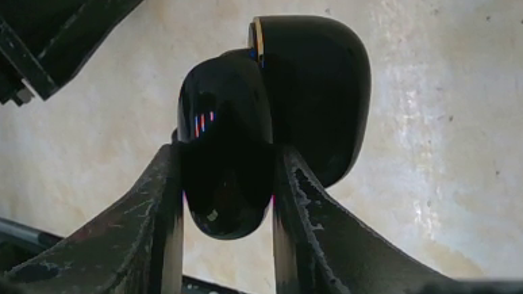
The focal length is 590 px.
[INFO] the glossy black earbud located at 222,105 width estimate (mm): 20
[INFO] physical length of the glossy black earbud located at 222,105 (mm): 42
